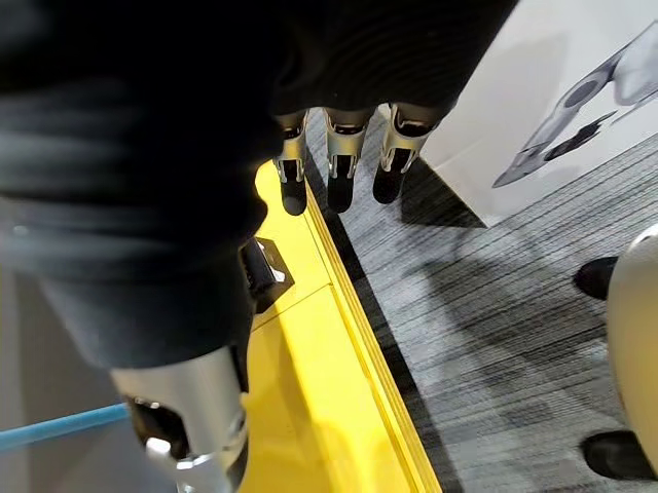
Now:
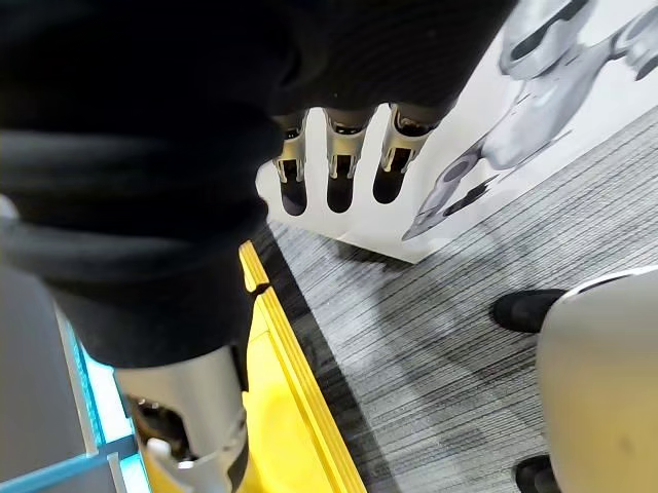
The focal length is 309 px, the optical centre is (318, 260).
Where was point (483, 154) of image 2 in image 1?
[614, 75]
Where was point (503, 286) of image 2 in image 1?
[591, 252]
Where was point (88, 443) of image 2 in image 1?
hidden
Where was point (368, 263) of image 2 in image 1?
[433, 227]
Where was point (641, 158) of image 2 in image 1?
out of view
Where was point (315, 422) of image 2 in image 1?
[376, 376]
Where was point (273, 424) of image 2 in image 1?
[334, 374]
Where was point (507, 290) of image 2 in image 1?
[595, 257]
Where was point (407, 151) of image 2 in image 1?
on the gripper
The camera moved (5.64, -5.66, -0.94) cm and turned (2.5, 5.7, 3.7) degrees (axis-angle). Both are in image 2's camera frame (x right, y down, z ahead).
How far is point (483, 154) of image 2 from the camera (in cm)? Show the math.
Same point in image 1: (614, 75)
Lens distortion: too large to triangulate
Depth by eye ≈ 29.9 cm
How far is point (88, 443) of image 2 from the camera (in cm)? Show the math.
Same point in image 1: hidden, so can't triangulate
Depth by eye ≈ 85.7 cm
